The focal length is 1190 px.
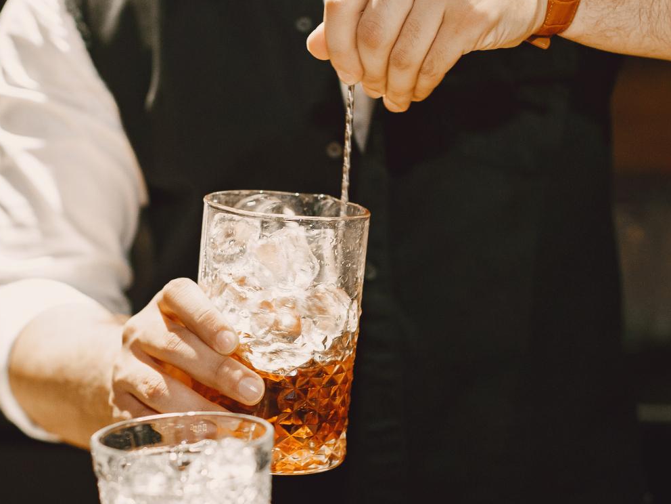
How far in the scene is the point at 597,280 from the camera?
148 centimetres

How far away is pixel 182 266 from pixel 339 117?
265 millimetres

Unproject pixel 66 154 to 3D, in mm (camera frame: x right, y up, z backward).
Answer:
(-319, 116, -1398)

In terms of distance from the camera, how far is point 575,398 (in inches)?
57.9

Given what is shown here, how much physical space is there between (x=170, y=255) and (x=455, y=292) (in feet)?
1.14

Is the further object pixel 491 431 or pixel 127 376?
pixel 491 431

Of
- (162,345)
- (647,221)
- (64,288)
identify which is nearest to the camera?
(162,345)

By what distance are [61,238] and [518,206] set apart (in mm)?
547

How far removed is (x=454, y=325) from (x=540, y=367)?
0.12 meters

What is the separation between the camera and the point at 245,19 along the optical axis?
1420 mm

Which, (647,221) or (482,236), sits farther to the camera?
(647,221)

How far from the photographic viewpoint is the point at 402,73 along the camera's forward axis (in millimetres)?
990

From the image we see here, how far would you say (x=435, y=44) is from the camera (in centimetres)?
99

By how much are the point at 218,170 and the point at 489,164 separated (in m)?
0.32

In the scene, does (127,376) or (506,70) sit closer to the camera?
(127,376)

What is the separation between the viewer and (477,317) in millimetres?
1436

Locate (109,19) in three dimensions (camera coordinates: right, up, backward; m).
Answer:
(-0.27, 0.28, -1.41)

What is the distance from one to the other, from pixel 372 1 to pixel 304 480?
0.68 m

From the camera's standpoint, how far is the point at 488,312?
1436 mm

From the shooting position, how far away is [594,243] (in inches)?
57.8

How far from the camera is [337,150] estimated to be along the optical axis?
1.39 meters

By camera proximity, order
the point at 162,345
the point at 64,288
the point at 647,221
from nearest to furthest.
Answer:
1. the point at 162,345
2. the point at 64,288
3. the point at 647,221

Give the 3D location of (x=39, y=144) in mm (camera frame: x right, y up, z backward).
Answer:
(-349, 127, -1389)
